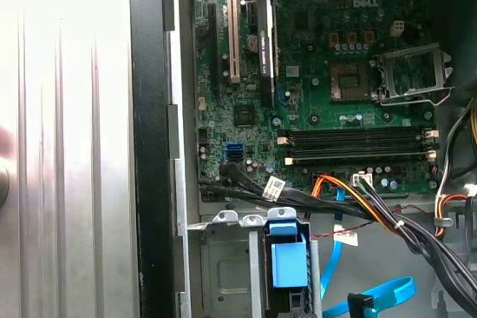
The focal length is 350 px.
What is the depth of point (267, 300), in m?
0.21
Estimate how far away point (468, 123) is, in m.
0.35
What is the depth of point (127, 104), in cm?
37.1
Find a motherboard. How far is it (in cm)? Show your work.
Position in the image: (322, 79)
Edges: (197, 89), (449, 89)
Apparent size = 449 − 197 = 252 px
True size ≈ 24.9 cm
Depth = focal length × true size / apparent size = 350 × 24.9 / 252 = 34.6 cm
